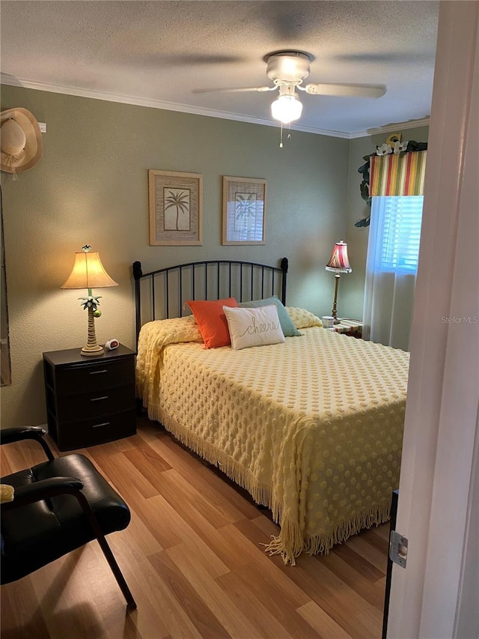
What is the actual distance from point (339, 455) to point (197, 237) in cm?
237

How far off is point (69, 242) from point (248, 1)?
7.01ft

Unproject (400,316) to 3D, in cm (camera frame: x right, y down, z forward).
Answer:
(148, -3, 432)

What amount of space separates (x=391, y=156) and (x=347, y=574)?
3381 millimetres

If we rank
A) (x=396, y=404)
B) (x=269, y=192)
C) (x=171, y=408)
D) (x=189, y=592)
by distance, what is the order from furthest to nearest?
(x=269, y=192)
(x=171, y=408)
(x=396, y=404)
(x=189, y=592)

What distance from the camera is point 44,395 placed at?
3547mm

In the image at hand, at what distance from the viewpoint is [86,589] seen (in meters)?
2.02

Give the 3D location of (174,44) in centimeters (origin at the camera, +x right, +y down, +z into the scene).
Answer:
(-33, -140, 240)

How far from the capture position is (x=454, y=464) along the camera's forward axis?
74cm

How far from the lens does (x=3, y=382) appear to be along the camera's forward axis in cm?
337

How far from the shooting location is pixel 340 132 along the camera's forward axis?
15.1 feet

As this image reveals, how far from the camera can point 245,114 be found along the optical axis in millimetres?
3957

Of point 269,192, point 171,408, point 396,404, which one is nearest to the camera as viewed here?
point 396,404

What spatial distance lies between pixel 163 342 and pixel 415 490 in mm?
2839

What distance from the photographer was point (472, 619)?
0.79m

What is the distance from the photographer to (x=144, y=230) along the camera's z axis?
12.3 feet

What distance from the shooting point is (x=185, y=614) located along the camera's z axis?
1.90 m

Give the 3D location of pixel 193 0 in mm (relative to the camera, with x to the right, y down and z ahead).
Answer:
(-187, -1298, 1911)

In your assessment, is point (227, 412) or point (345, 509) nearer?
point (345, 509)

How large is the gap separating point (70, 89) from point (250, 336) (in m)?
2.15

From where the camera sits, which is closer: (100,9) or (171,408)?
(100,9)

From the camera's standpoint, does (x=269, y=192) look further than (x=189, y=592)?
Yes

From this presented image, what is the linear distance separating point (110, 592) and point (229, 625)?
0.54 m
